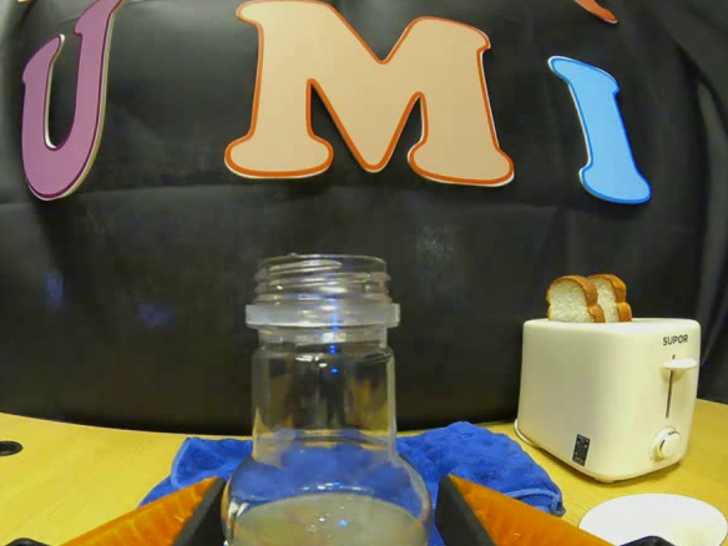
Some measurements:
distance camera pixel (323, 114)
Report lengths in inches. Use a full sentence.
Answer: The depth of pixel (323, 114) is 18.4in.
Find the bottle. Give the pixel, then the depth in inches.
Answer: (325, 504), 3.4in
If I drew a straight line from pixel (191, 244) to pixel (544, 314), how long would it be, in inches? Use a full sentence.
Answer: The vector from pixel (191, 244) to pixel (544, 314) has a length of 17.9in.
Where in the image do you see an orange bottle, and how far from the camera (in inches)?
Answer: I'd need a view that shows the orange bottle, and this one doesn't.
